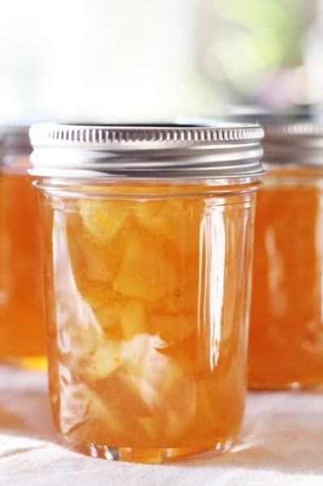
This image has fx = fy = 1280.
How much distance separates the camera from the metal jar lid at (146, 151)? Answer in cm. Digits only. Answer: 39.1
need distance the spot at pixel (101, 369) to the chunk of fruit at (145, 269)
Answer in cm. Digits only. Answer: 3.6
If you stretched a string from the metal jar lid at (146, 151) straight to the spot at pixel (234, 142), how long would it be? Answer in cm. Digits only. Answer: 3.0
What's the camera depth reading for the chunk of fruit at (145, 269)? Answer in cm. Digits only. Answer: 39.9
